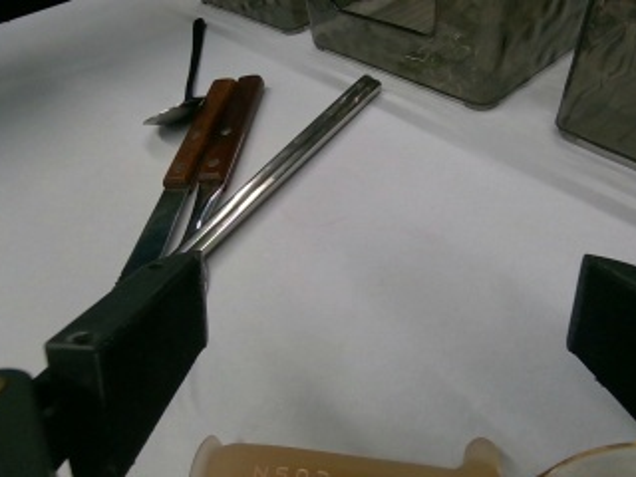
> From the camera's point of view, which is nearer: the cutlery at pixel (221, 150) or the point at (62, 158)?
cutlery at pixel (221, 150)
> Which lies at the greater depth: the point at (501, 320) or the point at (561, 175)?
point at (561, 175)
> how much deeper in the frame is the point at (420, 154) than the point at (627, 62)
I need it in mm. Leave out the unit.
50
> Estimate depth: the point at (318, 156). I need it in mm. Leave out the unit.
222
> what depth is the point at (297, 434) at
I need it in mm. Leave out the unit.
131
